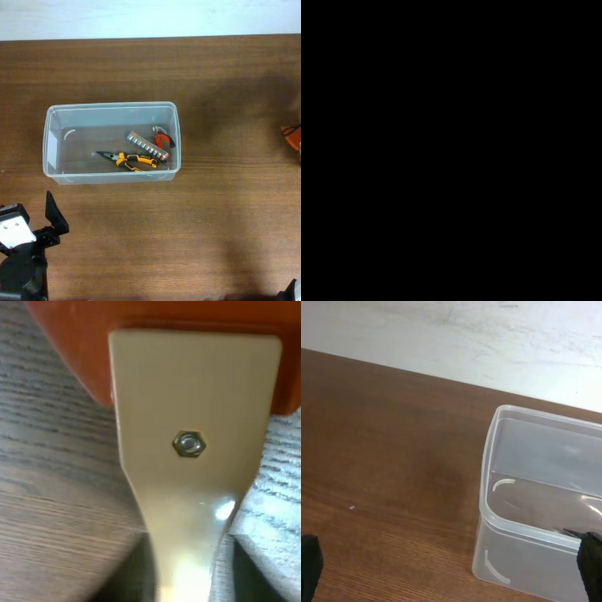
Input: Determine whether the tan handle located at (x=192, y=443) is within 6 cm of the end-effector fingertips.
Output: Yep
Input: How far away is the orange blade located at (x=197, y=310) from the hand's fingertips? In centimetres, please. Round it. Number only.
Output: 7
